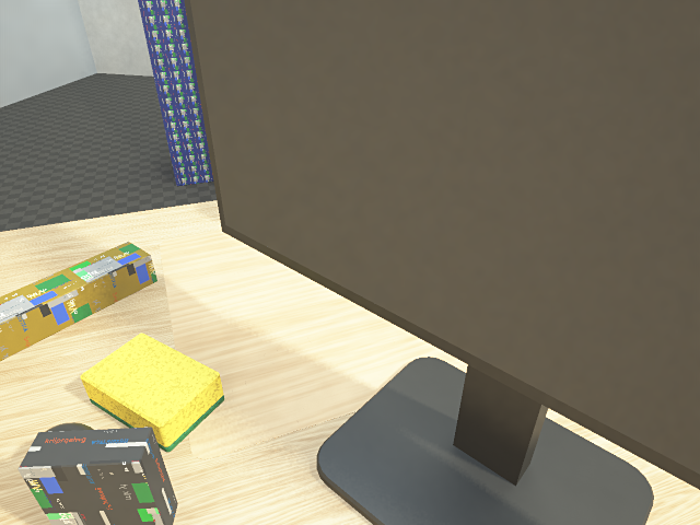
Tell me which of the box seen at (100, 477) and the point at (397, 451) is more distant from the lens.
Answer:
The point at (397, 451)
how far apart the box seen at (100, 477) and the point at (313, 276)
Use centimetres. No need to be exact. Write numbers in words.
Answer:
Twenty-one centimetres
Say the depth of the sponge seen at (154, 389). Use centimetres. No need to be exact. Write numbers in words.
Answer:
Forty-two centimetres
